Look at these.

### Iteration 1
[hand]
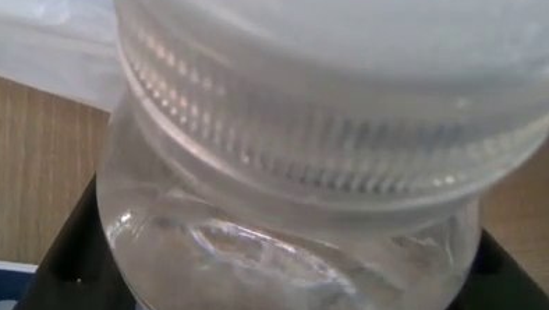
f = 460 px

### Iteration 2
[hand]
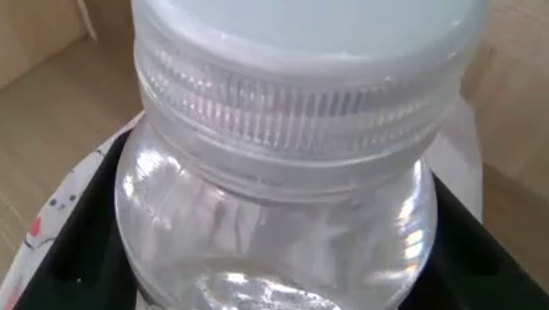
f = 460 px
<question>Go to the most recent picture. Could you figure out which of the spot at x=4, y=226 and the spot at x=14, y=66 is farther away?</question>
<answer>The spot at x=14, y=66.</answer>

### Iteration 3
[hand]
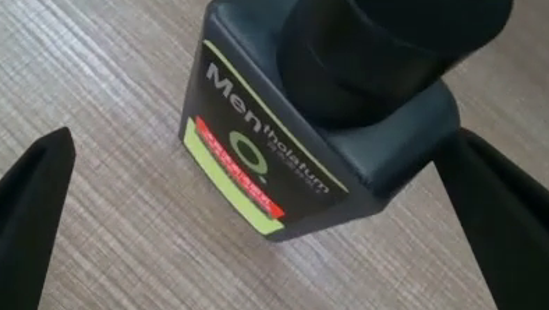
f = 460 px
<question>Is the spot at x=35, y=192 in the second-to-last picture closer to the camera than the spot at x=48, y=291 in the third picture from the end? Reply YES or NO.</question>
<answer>NO.</answer>
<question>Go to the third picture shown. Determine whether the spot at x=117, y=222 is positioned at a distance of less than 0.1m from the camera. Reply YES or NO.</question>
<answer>NO.</answer>
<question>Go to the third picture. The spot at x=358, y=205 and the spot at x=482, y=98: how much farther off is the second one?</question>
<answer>About 0.127m.</answer>
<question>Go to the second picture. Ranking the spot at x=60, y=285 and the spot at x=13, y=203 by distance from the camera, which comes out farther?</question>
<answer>The spot at x=13, y=203.</answer>
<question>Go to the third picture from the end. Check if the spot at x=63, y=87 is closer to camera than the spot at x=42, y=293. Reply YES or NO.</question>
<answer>NO.</answer>
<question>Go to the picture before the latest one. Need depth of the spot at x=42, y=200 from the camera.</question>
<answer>About 0.400m.</answer>
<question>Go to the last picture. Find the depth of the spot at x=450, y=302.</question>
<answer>About 0.208m.</answer>
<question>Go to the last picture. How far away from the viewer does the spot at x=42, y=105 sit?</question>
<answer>About 0.179m.</answer>
